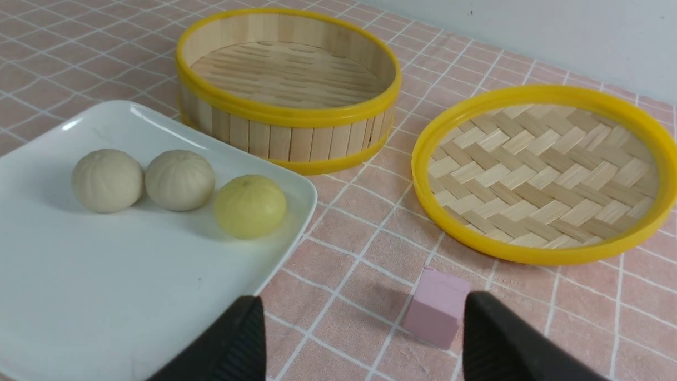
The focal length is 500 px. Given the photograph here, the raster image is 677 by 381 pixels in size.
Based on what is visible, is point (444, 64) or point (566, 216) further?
point (444, 64)

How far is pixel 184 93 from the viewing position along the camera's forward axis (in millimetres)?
472

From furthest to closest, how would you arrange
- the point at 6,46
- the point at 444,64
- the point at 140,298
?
the point at 444,64, the point at 6,46, the point at 140,298

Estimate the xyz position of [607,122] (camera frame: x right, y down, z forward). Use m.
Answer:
(0.257, -0.065, 0.483)

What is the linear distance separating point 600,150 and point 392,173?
0.194 meters

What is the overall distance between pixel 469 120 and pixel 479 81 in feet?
0.524

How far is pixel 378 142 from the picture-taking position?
503mm

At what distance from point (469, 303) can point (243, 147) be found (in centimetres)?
37.1

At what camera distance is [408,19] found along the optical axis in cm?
80.3

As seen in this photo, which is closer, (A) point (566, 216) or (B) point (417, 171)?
(A) point (566, 216)

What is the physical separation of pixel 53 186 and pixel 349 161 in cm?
25.1

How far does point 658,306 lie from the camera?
0.398 meters

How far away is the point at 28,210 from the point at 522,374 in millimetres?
401

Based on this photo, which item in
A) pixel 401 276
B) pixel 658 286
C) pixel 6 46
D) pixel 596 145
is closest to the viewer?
pixel 401 276

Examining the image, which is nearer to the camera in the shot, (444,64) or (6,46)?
(6,46)

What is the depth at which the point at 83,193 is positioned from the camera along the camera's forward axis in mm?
373

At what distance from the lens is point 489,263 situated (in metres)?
0.410

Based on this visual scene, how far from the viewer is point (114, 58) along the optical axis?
0.590 m

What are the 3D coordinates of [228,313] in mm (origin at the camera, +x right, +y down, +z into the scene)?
(-23, 26, 105)

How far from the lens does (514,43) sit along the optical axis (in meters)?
0.756

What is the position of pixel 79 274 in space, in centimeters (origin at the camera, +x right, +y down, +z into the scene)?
(-17.7, 5.7, 34.7)

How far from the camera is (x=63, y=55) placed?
58.0 cm

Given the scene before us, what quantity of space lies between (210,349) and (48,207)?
36.0cm
